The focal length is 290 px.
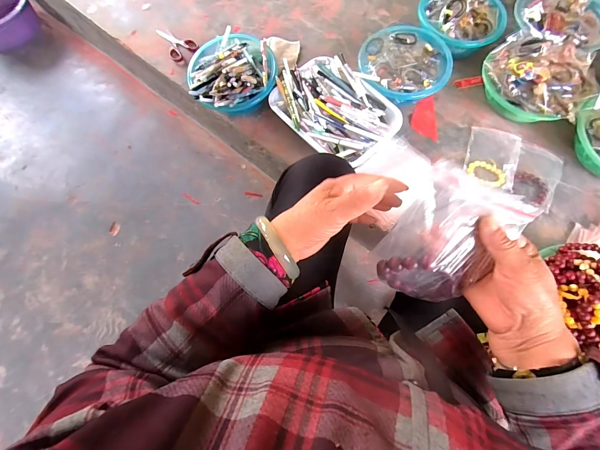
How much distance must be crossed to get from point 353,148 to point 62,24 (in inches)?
50.27

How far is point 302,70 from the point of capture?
0.724 m

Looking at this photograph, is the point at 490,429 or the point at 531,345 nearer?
the point at 490,429

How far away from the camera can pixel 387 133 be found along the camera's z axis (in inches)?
26.53

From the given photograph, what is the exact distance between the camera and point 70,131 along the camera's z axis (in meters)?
0.962

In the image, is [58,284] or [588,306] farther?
[58,284]

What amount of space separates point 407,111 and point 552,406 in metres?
0.691

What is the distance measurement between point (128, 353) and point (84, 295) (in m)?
0.701

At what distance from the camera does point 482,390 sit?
13.48 inches

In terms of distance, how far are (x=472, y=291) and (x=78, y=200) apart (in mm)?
1035

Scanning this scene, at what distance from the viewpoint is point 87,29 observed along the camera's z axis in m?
1.003

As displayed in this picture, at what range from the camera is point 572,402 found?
23.0 centimetres

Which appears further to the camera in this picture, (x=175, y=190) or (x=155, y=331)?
(x=175, y=190)

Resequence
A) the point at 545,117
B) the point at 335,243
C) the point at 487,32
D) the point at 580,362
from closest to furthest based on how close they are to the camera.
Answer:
the point at 580,362 < the point at 335,243 < the point at 545,117 < the point at 487,32

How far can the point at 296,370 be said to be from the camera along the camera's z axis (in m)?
0.213

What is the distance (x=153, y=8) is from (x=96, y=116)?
39.4 cm

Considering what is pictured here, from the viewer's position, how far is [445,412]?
19.8 centimetres

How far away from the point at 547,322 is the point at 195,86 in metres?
0.774

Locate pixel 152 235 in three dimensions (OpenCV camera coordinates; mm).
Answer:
(-426, 30, 843)

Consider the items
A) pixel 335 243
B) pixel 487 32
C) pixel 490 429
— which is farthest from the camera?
pixel 487 32

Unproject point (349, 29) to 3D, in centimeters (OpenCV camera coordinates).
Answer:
(14.7, -58.4, 87.0)

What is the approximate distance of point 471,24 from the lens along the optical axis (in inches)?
29.36

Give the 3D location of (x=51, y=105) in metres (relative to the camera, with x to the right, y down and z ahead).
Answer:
(-0.860, -0.414, 1.010)
